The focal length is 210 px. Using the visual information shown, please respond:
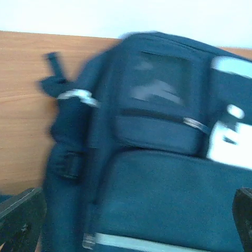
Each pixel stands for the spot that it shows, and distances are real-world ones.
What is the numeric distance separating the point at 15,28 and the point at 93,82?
0.271 metres

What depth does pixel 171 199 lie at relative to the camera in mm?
221

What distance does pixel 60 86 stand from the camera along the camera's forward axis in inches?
14.49

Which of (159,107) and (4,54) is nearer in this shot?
(159,107)

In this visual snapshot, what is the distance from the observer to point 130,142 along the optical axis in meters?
0.250

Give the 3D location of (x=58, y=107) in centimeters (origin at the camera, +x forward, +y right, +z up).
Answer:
(27.9, -9.0, 2.5)

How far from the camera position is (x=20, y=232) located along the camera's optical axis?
8.3 cm

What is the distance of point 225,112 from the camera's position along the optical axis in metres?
0.275

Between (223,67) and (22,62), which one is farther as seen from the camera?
(22,62)

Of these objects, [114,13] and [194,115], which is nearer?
[194,115]

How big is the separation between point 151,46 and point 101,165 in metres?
0.190

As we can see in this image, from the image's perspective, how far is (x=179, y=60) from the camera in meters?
0.309

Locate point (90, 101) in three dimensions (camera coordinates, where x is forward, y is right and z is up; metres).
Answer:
(0.283, -0.047, 0.034)

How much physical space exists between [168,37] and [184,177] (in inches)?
8.92

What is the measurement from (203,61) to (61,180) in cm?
26.9

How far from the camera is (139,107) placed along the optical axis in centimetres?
26.9

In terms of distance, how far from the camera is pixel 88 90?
0.287m
